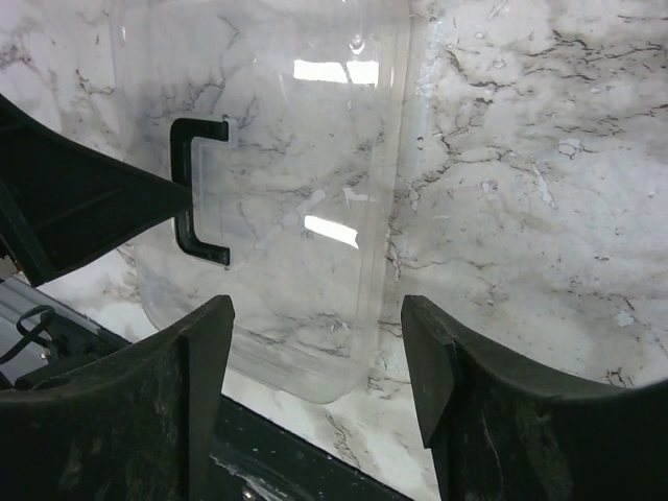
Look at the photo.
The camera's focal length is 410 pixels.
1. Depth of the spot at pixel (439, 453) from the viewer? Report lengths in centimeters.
10.2 cm from the camera.
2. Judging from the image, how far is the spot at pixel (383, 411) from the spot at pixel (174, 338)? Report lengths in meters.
Just about 0.172 m.
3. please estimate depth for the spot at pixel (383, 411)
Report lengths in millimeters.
Depth: 240 mm.
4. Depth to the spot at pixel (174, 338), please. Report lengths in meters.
Around 0.099 m.
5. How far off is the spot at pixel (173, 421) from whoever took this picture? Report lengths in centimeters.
The camera is 9.2 cm from the spot at pixel (173, 421).
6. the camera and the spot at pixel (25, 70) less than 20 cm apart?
No
